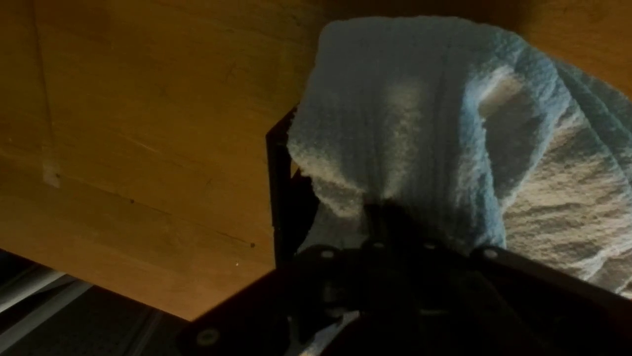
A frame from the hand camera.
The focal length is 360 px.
[request] From the camera, how far is the point at (228, 192)? [centimeters] Digits only.
[reply] 34.8
[request] Work out how far the point at (31, 134) is from the camera's viewpoint. [centimeters] Digits only.
[reply] 37.4
[request] Please report the distance between the lens and the point at (221, 278). [centimeters] Digits only.
[reply] 40.3
[request] The point at (125, 167) and the point at (31, 134): distance? [centimeters] Digits only.
[reply] 10.7
[request] Could you work out the distance between the point at (131, 207) and the point at (228, 192)? [centimeters] Digits only.
[reply] 12.1
